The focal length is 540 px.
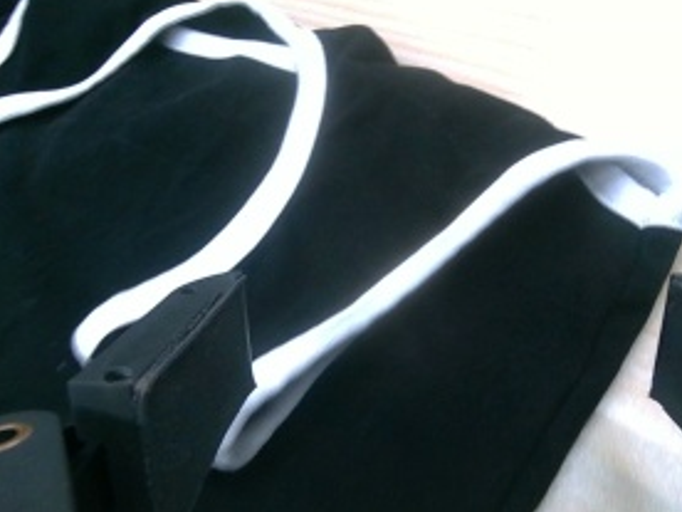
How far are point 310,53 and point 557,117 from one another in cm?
9.4

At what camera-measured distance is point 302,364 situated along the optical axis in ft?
0.459

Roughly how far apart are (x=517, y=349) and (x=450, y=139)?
0.233ft

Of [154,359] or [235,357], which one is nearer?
[154,359]

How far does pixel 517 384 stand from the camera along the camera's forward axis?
133 mm

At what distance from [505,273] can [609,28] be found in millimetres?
123

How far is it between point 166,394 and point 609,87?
0.597ft

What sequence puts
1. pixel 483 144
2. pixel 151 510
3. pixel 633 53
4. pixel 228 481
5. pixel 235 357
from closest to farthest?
pixel 151 510 → pixel 235 357 → pixel 228 481 → pixel 483 144 → pixel 633 53

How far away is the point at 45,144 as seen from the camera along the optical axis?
21.9cm

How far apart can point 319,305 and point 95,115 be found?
0.439 ft

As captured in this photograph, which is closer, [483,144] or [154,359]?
[154,359]

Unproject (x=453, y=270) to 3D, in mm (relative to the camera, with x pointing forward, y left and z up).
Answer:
(151, -32, -4)

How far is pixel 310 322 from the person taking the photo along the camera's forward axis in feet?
0.483

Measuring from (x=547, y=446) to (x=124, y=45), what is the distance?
0.226 m

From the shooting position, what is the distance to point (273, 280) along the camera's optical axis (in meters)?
0.162

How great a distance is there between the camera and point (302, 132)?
0.186 m

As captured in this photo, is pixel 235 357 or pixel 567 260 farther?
pixel 567 260

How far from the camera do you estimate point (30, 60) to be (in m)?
0.251

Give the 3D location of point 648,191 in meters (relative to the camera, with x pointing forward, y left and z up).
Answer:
(0.146, -0.089, 0.019)

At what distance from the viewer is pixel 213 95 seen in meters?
0.210

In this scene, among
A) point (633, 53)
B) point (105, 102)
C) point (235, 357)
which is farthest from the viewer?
point (105, 102)

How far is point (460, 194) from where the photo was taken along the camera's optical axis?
16.0cm

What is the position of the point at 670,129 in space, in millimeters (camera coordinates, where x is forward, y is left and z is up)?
(168, -110, 42)
